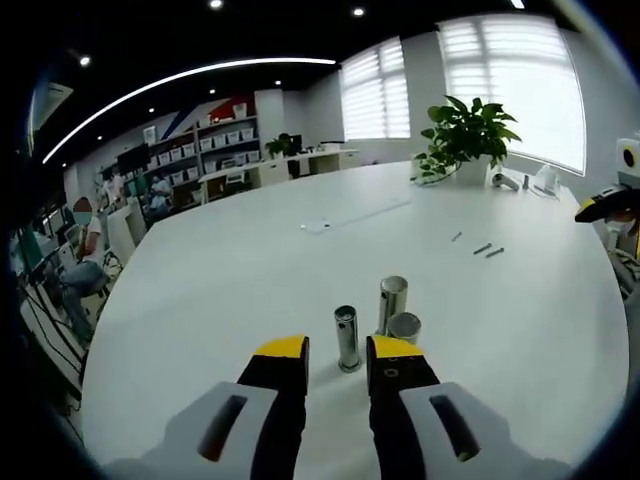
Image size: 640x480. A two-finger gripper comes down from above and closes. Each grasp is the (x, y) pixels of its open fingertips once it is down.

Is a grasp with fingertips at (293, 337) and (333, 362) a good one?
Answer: No

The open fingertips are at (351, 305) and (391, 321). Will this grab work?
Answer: No

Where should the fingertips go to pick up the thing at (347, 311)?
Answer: [[322, 342], [373, 338]]

